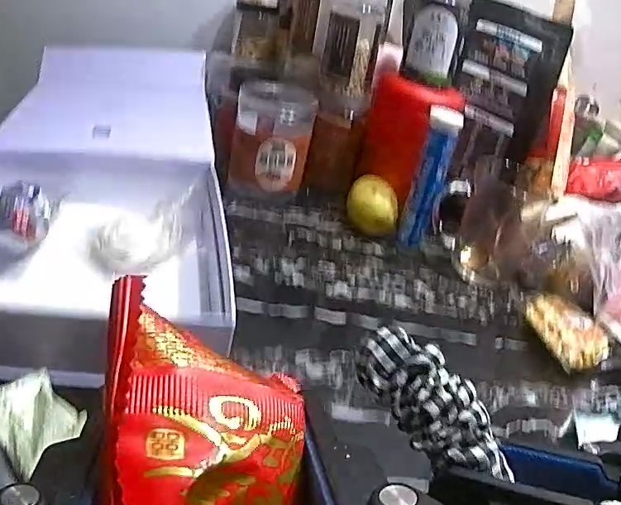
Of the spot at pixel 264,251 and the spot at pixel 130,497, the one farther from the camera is the spot at pixel 264,251.
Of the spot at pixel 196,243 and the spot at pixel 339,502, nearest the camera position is the spot at pixel 339,502.
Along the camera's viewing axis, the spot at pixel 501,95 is 53.3 cm out.
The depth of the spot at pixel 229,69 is 60.8 cm.
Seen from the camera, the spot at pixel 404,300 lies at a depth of 45.1 cm.
